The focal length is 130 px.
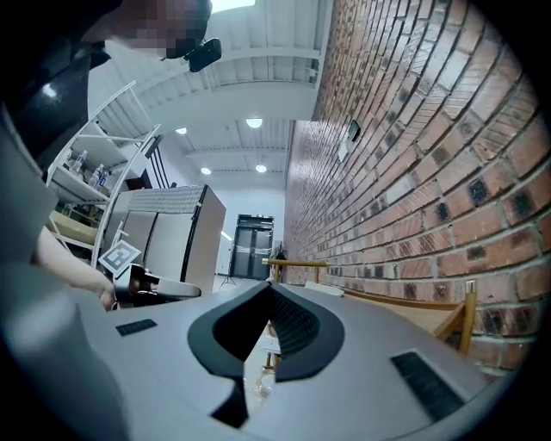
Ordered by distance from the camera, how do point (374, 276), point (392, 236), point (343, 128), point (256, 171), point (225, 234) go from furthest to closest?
point (256, 171), point (225, 234), point (343, 128), point (374, 276), point (392, 236)

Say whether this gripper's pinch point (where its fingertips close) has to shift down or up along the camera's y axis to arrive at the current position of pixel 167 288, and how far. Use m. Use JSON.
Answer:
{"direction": "down", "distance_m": 0.064}

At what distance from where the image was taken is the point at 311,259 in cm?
125.7

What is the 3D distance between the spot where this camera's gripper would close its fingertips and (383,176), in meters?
0.534

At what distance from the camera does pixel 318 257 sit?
3.462 ft

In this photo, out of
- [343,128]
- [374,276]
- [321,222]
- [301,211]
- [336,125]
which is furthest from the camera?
[301,211]

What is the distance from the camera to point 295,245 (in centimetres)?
228.2

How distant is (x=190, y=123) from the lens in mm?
1503

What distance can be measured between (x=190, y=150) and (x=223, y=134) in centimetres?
214.1

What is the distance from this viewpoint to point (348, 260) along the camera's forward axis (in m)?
0.586

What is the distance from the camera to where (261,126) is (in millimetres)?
4540

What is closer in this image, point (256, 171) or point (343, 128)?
point (343, 128)

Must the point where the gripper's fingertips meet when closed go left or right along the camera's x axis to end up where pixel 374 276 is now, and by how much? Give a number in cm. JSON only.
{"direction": "right", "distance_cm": 38.6}

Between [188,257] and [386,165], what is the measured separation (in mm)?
1967

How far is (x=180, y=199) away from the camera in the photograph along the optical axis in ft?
5.787

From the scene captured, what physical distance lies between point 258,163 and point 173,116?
5289 millimetres

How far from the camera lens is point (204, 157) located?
19.494 ft

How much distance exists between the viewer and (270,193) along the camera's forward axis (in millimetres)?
6648

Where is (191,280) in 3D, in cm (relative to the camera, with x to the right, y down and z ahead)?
(-108.2, 84.6, 148.9)

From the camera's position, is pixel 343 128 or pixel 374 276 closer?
pixel 374 276

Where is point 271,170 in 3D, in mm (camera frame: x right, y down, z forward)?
(-13, -2613, 6869)

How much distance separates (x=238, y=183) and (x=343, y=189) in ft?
22.302

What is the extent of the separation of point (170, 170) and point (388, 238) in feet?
22.219

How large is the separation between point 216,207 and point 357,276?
2.205m

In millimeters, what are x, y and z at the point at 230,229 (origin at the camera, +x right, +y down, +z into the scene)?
(-1985, 566, 6020)

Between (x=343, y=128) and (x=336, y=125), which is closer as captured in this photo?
(x=343, y=128)

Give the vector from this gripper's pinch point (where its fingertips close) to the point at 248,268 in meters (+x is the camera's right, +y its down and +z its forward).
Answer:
(-1.039, 2.204, 5.410)
